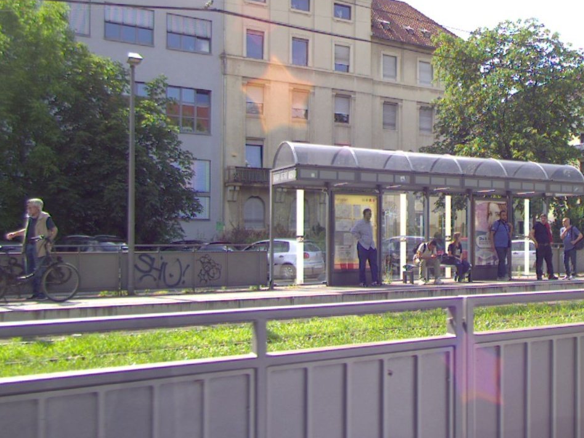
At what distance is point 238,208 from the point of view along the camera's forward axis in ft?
131

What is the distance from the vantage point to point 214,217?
37.9 metres

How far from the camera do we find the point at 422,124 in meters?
45.5

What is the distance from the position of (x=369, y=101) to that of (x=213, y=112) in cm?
1130

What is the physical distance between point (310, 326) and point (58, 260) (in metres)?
4.76

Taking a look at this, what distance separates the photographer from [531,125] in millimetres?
27115

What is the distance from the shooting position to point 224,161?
39198 millimetres

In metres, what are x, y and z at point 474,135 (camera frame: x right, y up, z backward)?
(8.94, 3.96, -28.85)

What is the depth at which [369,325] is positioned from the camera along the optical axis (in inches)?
354

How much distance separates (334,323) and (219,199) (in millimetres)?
30400

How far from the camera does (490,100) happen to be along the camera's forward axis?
1431 inches

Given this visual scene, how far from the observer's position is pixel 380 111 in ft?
145

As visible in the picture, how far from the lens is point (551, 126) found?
2894 cm

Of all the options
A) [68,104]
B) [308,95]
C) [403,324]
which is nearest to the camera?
[403,324]

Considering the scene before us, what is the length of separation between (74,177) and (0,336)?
48.2 ft

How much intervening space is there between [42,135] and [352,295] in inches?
621

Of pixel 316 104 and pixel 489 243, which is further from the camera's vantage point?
pixel 316 104

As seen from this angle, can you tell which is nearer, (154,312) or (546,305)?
(154,312)

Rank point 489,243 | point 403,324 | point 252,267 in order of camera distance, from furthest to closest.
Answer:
point 489,243, point 252,267, point 403,324

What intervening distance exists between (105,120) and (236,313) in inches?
550

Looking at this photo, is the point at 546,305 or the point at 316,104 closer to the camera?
the point at 546,305

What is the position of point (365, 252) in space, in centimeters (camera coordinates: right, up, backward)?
(173, -75, -1398)

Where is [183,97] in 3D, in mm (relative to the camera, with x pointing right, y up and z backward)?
(-6392, 7157, -38929)
